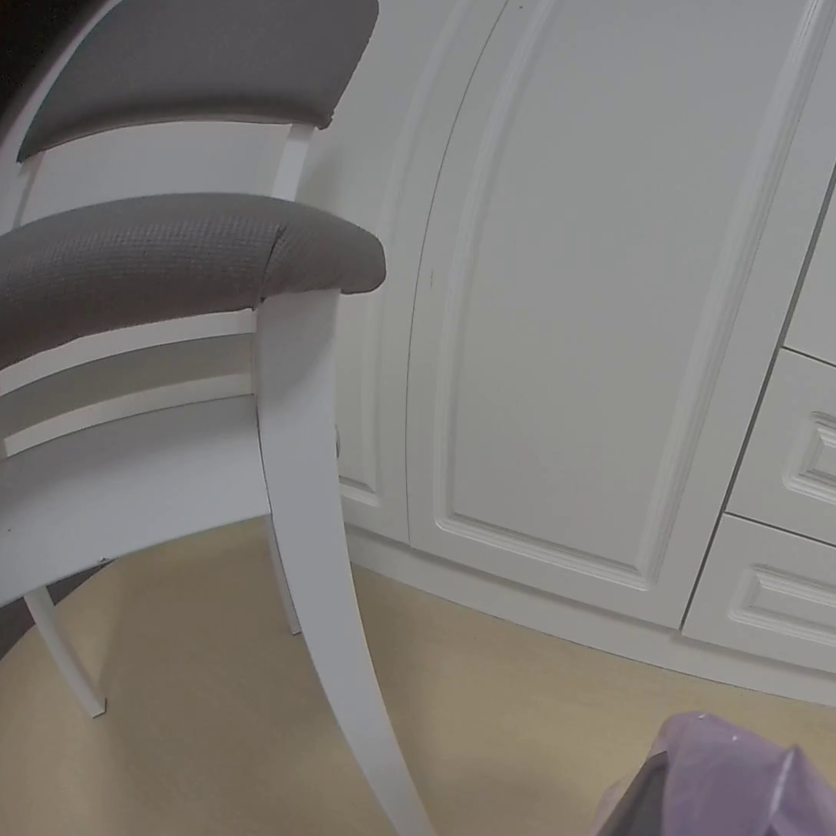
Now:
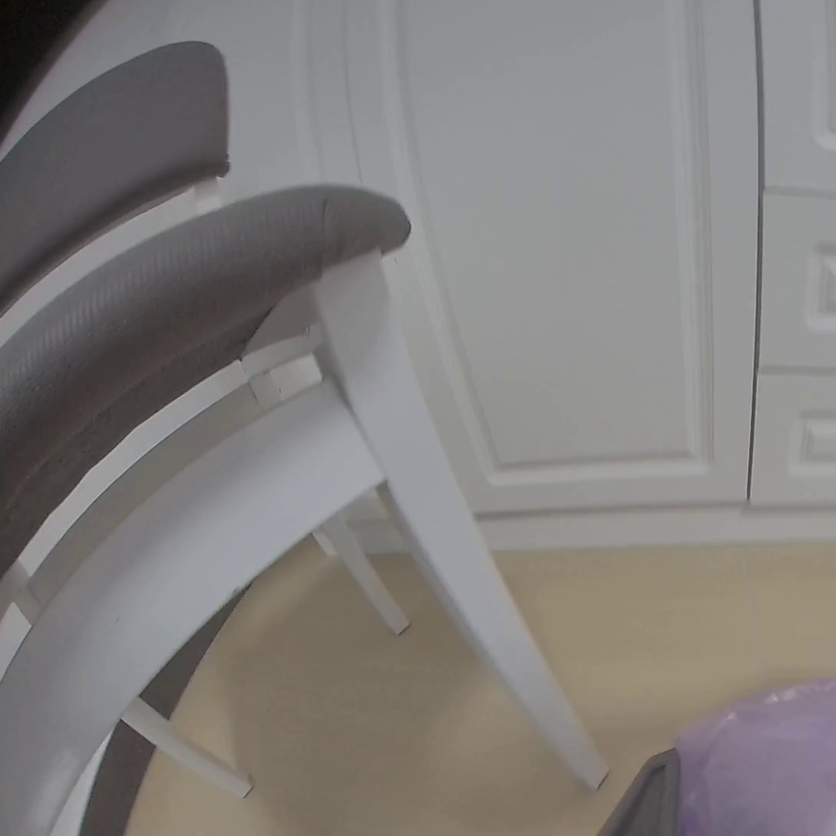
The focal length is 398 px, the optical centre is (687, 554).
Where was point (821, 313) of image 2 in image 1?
[799, 474]
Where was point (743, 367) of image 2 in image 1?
[710, 503]
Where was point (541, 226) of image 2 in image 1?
[569, 306]
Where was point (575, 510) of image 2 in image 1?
[509, 582]
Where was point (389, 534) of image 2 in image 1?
hidden
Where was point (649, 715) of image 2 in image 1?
[504, 817]
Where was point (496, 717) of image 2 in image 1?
[351, 760]
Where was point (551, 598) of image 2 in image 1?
[454, 660]
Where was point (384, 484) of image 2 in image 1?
[270, 516]
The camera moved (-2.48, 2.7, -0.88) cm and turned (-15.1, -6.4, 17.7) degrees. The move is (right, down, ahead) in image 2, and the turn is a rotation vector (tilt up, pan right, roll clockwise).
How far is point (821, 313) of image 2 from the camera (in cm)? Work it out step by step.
Same point in image 1: (799, 474)
Lens distortion: too large to triangulate
Depth by eye: about 36.5 cm
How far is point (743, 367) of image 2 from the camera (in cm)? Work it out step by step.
Same point in image 1: (710, 503)
Lens distortion: too large to triangulate
Depth by eye: about 40.9 cm
